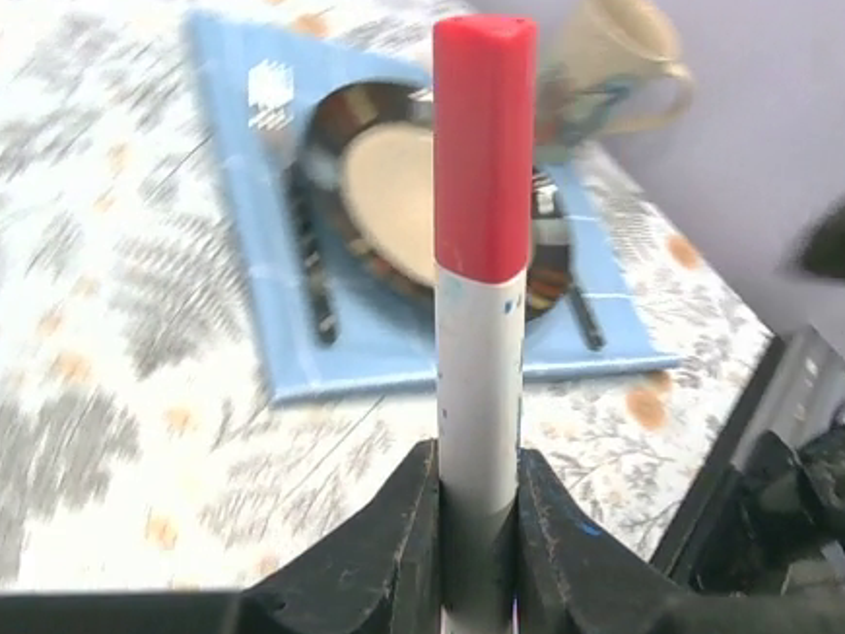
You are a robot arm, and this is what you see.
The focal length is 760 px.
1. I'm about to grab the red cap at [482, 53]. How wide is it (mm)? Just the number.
12
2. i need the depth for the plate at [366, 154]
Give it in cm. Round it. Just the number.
57
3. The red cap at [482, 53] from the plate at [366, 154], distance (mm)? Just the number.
510
